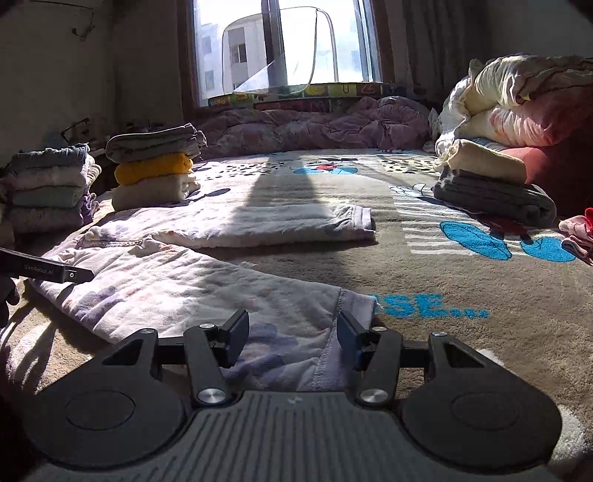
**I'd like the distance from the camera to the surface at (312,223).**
roughly 33.4 cm

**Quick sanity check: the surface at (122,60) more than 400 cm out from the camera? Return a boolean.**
false

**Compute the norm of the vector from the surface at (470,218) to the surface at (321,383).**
roughly 37.8 cm

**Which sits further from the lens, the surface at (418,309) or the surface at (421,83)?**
the surface at (421,83)

